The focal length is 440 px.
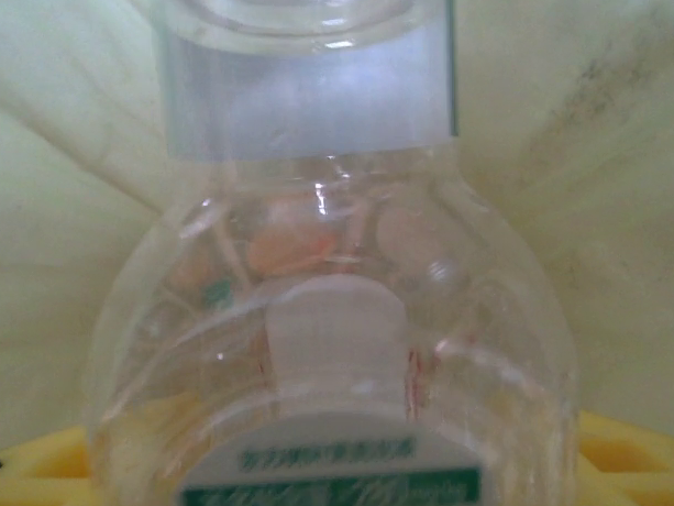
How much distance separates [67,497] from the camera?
56 millimetres

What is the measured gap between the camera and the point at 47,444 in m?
0.068

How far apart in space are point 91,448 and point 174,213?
0.415ft

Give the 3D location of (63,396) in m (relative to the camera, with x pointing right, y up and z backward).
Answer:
(-0.114, -0.060, -0.178)

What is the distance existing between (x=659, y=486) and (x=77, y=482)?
7.8 cm

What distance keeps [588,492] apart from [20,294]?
0.184 meters

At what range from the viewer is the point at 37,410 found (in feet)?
0.557

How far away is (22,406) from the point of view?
0.165 m

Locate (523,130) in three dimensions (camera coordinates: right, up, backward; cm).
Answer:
(7.1, 4.7, -16.5)

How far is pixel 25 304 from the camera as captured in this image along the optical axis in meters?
0.162

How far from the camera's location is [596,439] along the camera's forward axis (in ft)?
0.231

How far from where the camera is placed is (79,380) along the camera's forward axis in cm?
18.3

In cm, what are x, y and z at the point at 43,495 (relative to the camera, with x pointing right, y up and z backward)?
(-3.9, -3.2, -5.7)

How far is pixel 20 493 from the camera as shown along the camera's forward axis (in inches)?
2.25

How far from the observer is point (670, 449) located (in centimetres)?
6.5
